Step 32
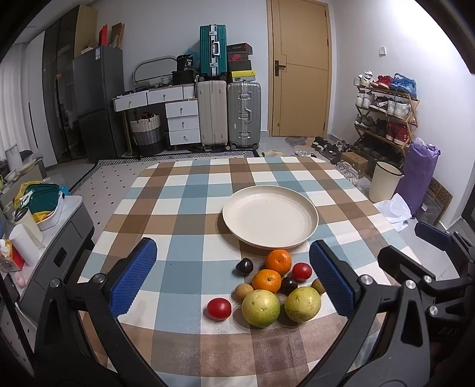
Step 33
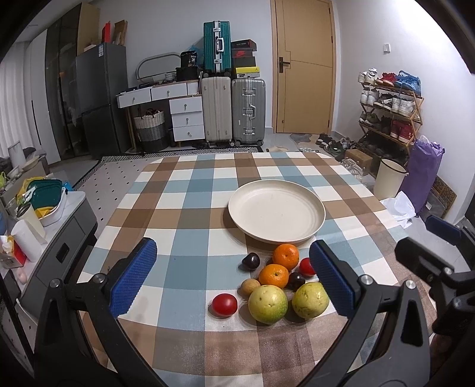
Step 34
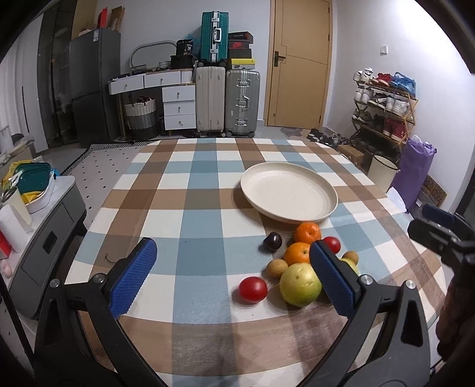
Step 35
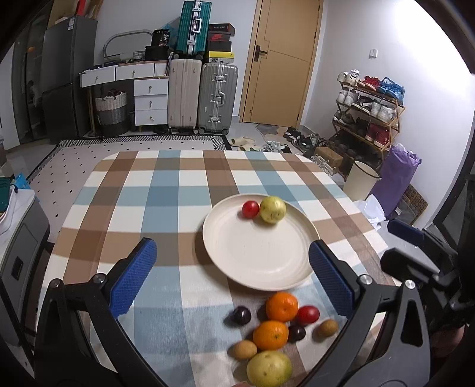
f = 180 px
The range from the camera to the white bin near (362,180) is 106 centimetres.
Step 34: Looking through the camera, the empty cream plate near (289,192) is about 36 centimetres away.
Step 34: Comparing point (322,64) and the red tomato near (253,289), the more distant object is point (322,64).
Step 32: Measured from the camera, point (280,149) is 200 centimetres away.
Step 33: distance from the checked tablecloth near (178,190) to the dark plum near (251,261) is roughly 28 centimetres
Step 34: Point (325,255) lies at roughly 9 centimetres from the camera.
